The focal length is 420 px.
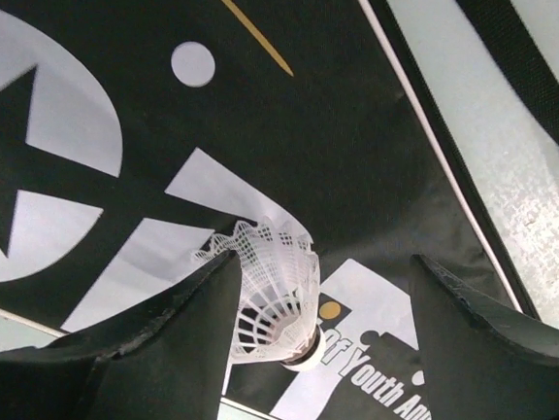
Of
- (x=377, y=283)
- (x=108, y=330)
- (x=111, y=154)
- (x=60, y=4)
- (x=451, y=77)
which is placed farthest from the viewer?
(x=377, y=283)

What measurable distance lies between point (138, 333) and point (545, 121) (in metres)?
0.22

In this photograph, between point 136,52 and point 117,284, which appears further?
point 117,284

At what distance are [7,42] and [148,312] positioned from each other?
0.385ft

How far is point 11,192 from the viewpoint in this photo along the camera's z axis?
0.559 ft

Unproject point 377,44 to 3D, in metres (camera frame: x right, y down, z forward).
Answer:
(0.041, -0.069, 0.170)

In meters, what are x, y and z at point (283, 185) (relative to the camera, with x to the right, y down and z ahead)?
(0.002, -0.011, 0.188)

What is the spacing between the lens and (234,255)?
0.15 meters

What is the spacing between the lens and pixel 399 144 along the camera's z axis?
189mm

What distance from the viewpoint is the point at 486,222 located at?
21.8cm

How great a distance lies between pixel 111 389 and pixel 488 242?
0.21m

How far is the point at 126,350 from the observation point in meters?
0.07

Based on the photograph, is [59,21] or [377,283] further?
[377,283]

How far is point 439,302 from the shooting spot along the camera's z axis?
103mm

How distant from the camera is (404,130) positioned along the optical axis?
187 millimetres

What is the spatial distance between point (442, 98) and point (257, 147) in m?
0.09

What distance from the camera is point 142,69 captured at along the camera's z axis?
162 millimetres

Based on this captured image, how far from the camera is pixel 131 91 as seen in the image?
0.540 feet

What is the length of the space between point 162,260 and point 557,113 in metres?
0.21

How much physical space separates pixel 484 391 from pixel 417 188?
0.14 meters

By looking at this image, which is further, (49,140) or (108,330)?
(49,140)

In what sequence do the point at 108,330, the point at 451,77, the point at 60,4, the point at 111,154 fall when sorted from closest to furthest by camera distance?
the point at 108,330 < the point at 60,4 < the point at 111,154 < the point at 451,77

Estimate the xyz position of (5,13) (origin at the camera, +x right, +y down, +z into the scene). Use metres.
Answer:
(-0.091, -0.066, 0.150)
